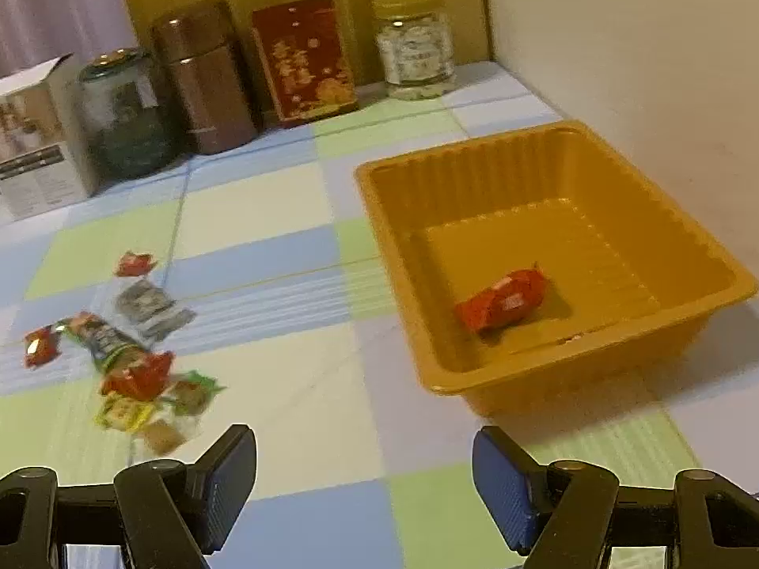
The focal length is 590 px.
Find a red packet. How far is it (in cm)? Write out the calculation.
Position in the image: (505, 301)
Opposite edges: (467, 327), (546, 279)
Size in pixels = sqrt((546 - 467)**2 + (327 - 279)**2) = 92 px
Physical size ~ 6.4 cm
Distance from the camera = focal length * physical size / size in pixels = 590 * 6.4 / 92 = 41.0 cm
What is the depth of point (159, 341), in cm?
47.5
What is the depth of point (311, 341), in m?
0.438
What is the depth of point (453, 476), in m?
0.324
